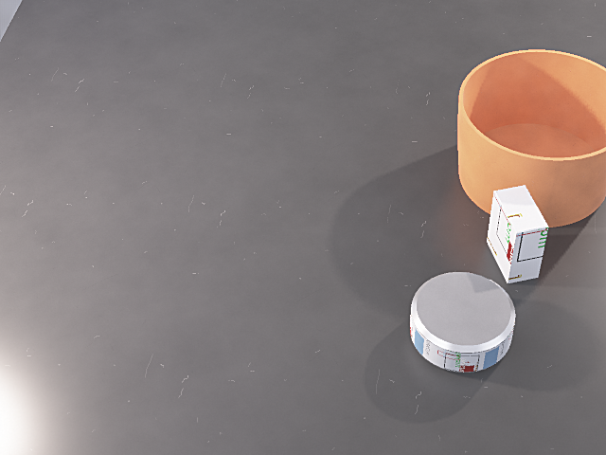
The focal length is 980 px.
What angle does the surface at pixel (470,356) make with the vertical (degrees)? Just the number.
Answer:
2
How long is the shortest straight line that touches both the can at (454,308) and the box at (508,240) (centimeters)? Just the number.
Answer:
2.9
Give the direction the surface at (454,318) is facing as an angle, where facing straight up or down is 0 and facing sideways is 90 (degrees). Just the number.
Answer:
0
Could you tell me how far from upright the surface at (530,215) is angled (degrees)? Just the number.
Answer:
90
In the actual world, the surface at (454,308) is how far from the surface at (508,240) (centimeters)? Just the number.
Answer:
8.3
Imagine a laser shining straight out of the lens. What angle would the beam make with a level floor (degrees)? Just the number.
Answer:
46
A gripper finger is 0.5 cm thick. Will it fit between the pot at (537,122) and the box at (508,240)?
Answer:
Yes
